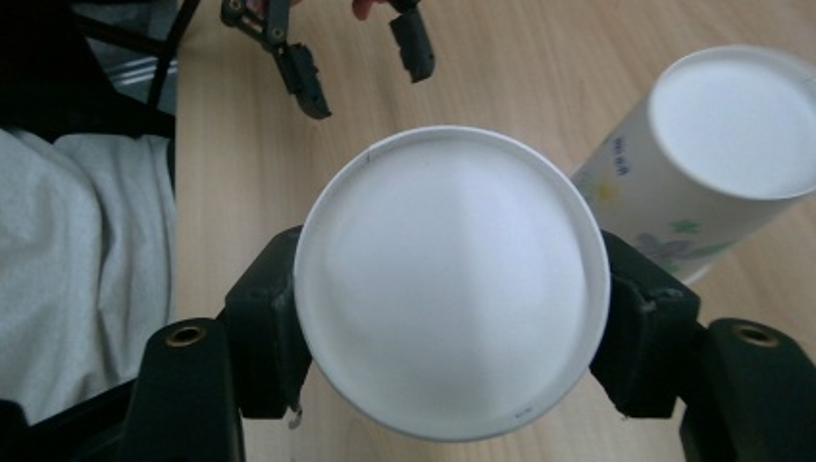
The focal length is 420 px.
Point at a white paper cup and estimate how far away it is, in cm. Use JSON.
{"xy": [701, 166], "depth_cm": 12.3}
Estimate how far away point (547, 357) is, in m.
0.074
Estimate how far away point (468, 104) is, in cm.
34.7
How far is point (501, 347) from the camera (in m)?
0.075
